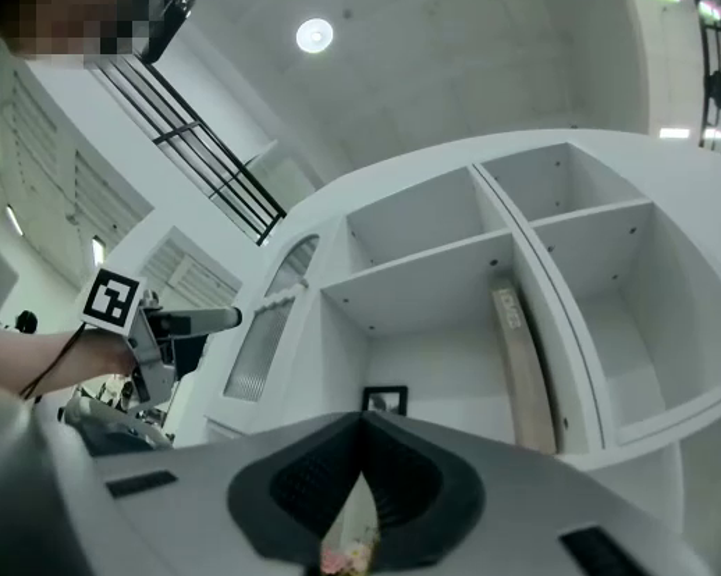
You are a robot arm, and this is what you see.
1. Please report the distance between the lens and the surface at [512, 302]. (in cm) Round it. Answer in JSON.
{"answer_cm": 29}
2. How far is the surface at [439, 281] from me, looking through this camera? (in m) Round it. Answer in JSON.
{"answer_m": 0.40}
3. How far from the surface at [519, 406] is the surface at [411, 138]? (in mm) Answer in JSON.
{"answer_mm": 5124}
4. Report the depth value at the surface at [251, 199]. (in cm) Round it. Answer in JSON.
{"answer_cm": 240}
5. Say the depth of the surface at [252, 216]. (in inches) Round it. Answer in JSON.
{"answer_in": 93}
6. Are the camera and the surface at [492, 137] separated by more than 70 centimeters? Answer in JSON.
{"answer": true}
